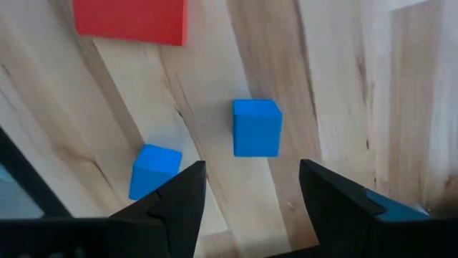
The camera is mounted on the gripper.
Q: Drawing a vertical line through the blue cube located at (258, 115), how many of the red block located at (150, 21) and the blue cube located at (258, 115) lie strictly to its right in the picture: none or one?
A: none
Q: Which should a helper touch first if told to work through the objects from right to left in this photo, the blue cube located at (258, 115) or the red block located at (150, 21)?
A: the blue cube
